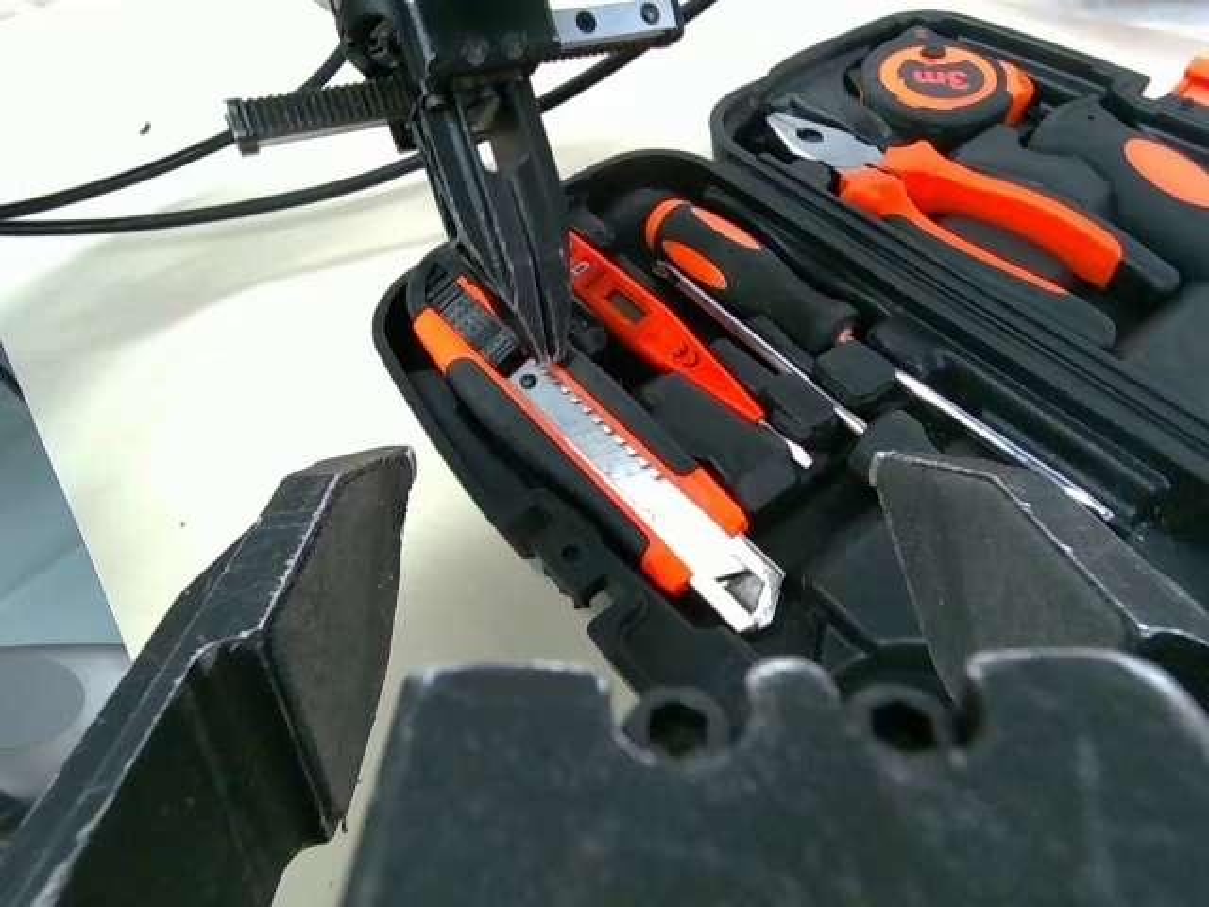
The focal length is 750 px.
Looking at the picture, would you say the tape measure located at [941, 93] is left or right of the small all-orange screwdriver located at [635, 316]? right
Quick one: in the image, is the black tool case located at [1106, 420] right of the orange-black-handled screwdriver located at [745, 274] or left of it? right
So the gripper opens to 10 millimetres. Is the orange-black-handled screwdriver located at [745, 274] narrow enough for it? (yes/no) No.
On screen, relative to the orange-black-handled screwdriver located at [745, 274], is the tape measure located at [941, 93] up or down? up
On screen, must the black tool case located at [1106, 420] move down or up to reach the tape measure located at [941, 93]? up
